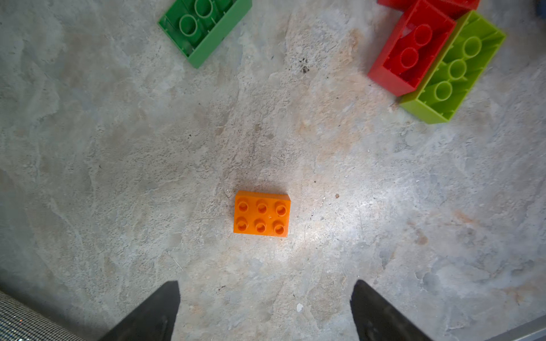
the green brick seen at (475, 41) ahead of fingertips along the approach axis (centimeters) = 11
the orange brick seen at (262, 211) ahead of fingertips along the approach axis (centimeters) = 7
lateral correction for the green brick seen at (475, 41) = right
gripper-frame vertical shift to the green brick seen at (475, 41) (centimeters; use signs: + is up) = 11
